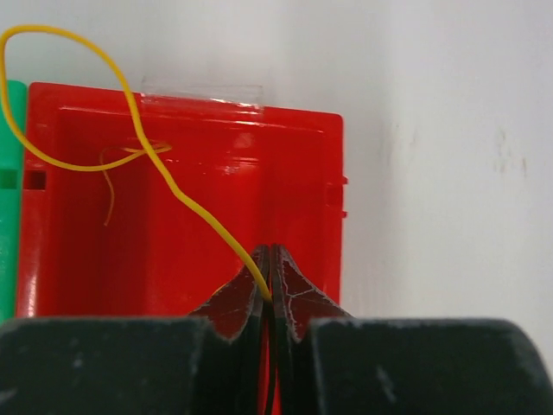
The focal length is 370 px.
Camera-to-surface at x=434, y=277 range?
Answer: 9.9 in
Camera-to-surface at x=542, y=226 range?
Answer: 10.8 in
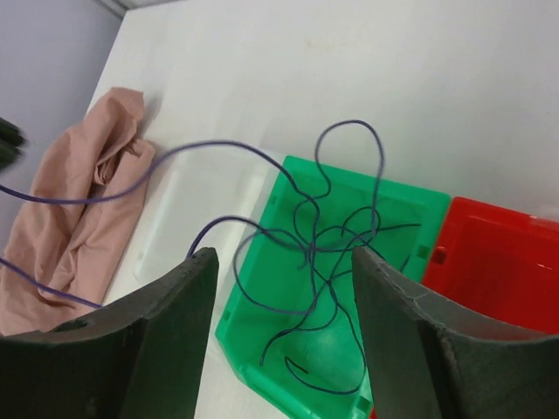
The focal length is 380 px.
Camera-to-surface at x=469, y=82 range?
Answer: 11.5 in
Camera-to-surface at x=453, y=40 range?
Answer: 12.2 in
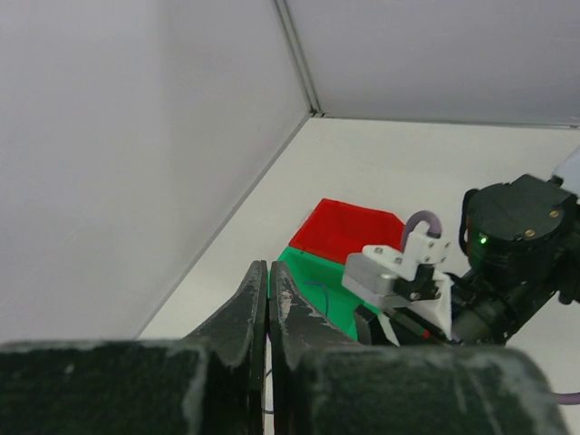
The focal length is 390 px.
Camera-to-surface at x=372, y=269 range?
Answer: 10.1 in
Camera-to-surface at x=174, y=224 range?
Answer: 32.0 in
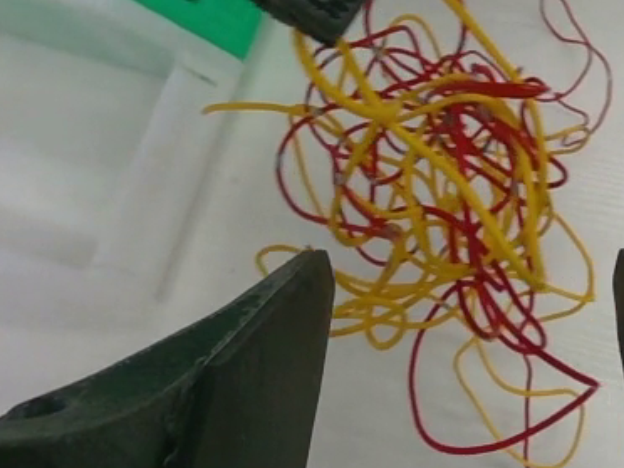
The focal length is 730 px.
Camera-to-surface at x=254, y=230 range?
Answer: 14.1 in
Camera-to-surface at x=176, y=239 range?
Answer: 14.0 in
